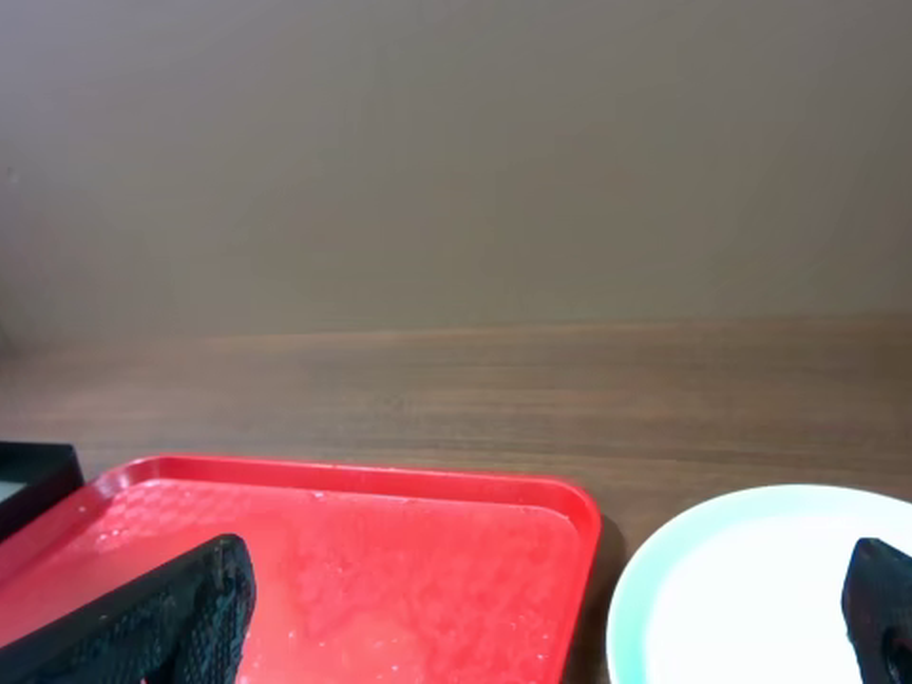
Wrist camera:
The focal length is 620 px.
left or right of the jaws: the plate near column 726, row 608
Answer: right
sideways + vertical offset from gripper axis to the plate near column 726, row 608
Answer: 85 mm right / 171 mm down
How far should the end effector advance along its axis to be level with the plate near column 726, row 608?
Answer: 145 mm
